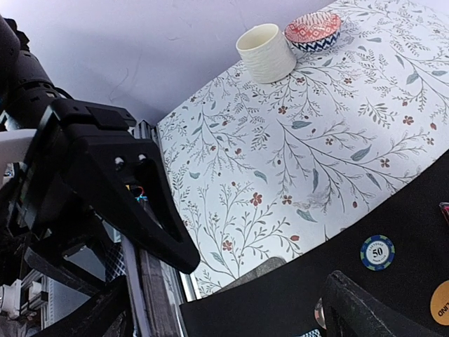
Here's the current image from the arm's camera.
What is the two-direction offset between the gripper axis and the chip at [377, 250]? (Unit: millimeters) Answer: Right: 165 millimeters, down: 87 millimeters
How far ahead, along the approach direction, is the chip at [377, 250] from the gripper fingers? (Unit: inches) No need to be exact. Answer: About 4 inches
